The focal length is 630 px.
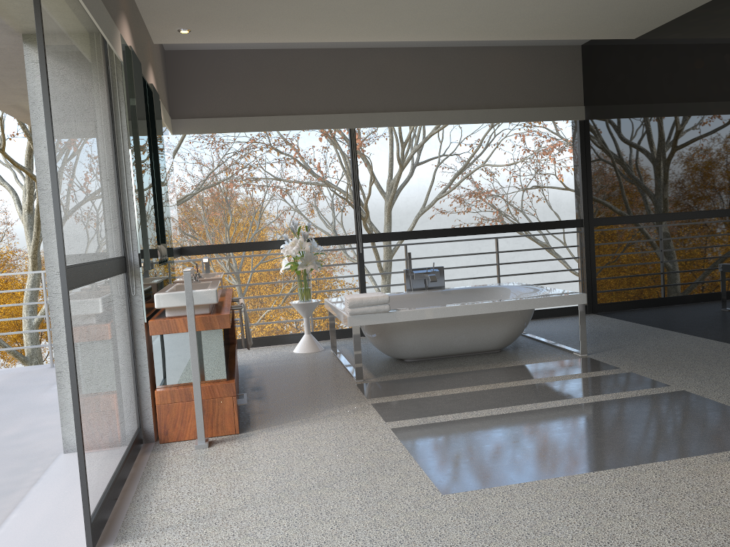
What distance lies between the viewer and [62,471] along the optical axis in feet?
10.7

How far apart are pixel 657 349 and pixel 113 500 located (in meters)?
4.24

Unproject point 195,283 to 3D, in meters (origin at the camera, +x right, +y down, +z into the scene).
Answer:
(-1.14, 0.11, 4.25)

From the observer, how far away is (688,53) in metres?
5.38

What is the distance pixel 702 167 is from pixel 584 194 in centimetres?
181

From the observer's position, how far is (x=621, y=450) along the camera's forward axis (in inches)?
120

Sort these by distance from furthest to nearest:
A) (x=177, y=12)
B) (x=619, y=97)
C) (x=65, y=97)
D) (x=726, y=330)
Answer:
(x=619, y=97) > (x=726, y=330) > (x=177, y=12) > (x=65, y=97)

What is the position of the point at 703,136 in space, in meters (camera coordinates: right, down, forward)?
(2.83, -1.09, 5.28)

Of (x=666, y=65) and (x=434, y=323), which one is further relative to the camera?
(x=666, y=65)

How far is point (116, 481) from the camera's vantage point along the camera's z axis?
9.42 feet

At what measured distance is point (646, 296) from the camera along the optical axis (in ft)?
20.4

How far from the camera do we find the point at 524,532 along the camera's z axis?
2.31 metres

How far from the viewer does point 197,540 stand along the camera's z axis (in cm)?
242

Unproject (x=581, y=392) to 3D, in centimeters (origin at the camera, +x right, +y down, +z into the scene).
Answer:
(139, 81, 406)

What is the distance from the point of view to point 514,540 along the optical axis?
226cm

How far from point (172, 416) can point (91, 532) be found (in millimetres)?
1230

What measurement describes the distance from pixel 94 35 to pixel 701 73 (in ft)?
15.9

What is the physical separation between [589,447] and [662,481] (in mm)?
463

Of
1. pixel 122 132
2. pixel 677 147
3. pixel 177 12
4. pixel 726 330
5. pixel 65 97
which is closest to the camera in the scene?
pixel 122 132

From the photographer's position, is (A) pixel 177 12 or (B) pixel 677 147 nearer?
(A) pixel 177 12

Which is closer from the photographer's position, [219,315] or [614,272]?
[219,315]

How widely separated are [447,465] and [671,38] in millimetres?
4550

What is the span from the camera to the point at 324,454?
326 centimetres
